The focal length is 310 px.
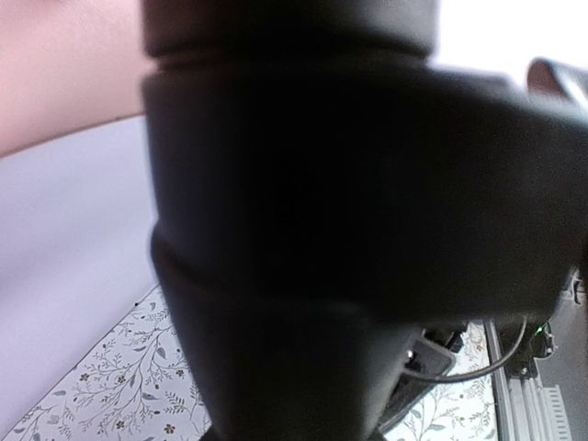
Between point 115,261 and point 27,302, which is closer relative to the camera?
point 27,302

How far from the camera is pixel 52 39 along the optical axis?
328mm

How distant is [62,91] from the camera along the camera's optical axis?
376 millimetres

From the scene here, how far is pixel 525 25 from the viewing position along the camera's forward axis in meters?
0.42

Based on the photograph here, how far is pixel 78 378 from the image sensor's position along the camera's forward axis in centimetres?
40.9

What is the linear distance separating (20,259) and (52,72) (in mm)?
288

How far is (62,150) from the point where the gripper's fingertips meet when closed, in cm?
50.2

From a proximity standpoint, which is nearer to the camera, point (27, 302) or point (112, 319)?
point (27, 302)

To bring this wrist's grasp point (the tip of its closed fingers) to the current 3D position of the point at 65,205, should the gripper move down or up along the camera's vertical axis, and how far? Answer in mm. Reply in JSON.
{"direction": "up", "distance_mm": 70}

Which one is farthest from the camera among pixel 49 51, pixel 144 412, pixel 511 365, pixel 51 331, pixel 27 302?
pixel 511 365

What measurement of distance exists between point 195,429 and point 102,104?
21.71 inches

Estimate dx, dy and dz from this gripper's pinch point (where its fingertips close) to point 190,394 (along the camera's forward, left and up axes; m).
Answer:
(0.324, 0.157, -0.226)

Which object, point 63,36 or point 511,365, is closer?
point 63,36

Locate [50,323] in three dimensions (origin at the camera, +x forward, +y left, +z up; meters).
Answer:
(0.399, 0.404, -0.181)

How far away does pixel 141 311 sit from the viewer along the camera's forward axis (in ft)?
1.90

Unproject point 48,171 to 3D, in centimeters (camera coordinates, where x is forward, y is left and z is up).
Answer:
(38.1, 37.6, 6.9)

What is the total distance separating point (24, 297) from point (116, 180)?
0.27m

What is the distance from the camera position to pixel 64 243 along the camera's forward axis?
1.402 ft

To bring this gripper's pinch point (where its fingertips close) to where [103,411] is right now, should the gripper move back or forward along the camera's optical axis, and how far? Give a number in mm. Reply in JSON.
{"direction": "forward", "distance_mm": 273}

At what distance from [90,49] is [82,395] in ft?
1.91

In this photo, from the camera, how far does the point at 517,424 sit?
0.33 meters

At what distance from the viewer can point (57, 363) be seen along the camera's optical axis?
405mm

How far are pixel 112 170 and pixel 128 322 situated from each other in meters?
0.30

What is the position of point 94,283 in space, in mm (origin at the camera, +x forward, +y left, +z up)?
(498, 368, -125)

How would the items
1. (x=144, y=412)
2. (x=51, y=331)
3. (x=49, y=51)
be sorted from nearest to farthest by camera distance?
(x=144, y=412) < (x=49, y=51) < (x=51, y=331)

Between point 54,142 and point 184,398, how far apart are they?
0.45m

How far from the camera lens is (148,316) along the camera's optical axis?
1.872 ft
